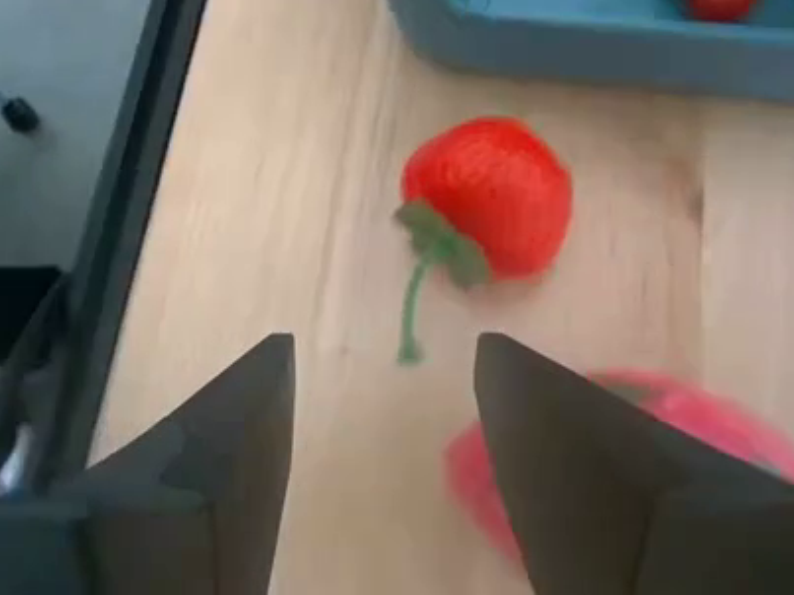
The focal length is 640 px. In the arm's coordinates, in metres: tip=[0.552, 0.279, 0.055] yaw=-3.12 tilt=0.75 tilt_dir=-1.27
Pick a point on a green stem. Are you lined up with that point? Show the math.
Green stem: pixel (412, 314)
Spot straight below the gripper: (432, 393)
Offset right in the image ~ -0.004 m
Offset up in the image ~ 0.020 m
Image right, in the arm's axes = (cos(yaw), sin(yaw)) = (cos(-3.12), sin(-3.12)) = (-1.000, -0.022)
Image up, in the arm's axes = (-sin(yaw), cos(yaw)) = (0.022, -1.000)
Move = offset right * image right + offset up * image up = -0.004 * (-1.000, -0.022) + 0.020 * (0.022, -1.000) = (0.004, -0.020) m
New position = tip + move = (0.552, 0.279) + (0.004, -0.020) = (0.556, 0.259) m
Distance to move = sqrt(0.004**2 + (-0.020)**2) = 0.02040 m
Lined up (within 0.02 m)? 0.02040 >= 0.02, so no
